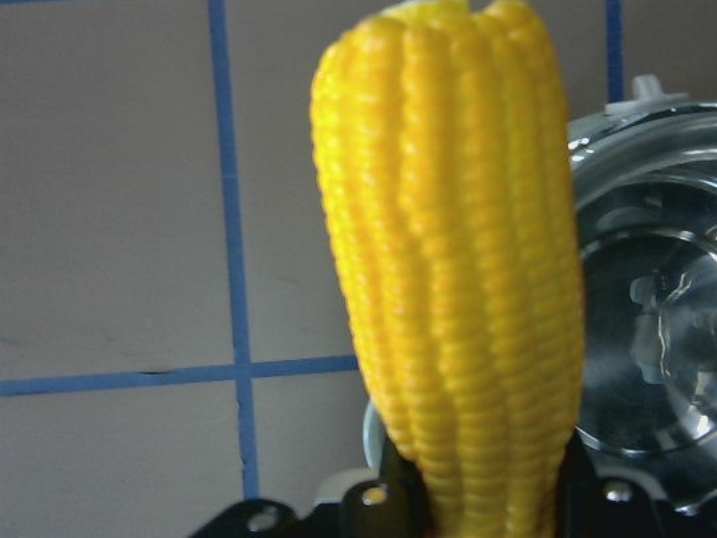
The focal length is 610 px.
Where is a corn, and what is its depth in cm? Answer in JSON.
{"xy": [438, 109], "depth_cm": 9.8}
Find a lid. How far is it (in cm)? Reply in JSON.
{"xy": [712, 206], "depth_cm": 33.8}
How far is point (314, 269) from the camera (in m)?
0.381
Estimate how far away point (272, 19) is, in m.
0.372
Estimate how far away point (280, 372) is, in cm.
38.3
